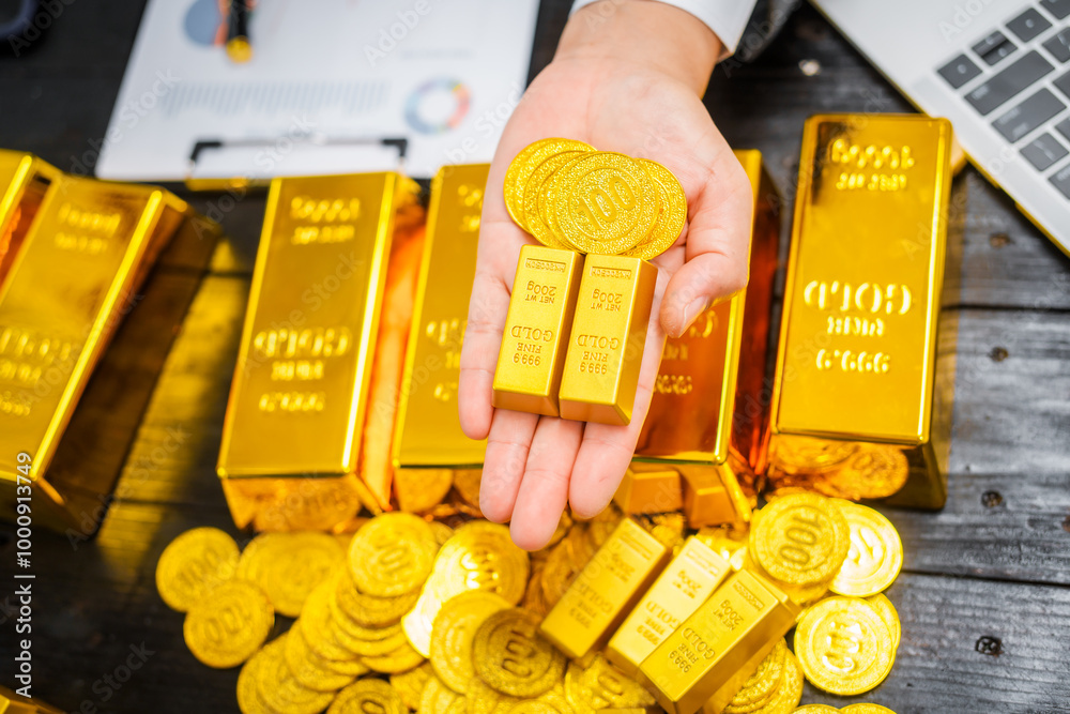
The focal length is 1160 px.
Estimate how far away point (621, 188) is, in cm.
39.9
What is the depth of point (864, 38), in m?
0.492
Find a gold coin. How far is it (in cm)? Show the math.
Pixel: (467, 573)
Edges: (404, 629), (511, 538)
Size in the image = sqrt((511 - 404)^2 + (629 - 538)^2) = 140 px
Actual size ≈ 5.2 cm
Distance from the camera = focal length * actual size / size in the image = 1160 * 5.2 / 140 = 43.1 cm
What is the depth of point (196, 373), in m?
0.496
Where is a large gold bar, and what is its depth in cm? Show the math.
Pixel: (865, 314)
Edges: (858, 497), (874, 115)
Size in the image = sqrt((874 - 858)^2 + (497 - 115)^2) = 382 px
Actual size ≈ 13.5 cm
Distance from the camera = focal length * actual size / size in the image = 1160 * 13.5 / 382 = 41.0 cm
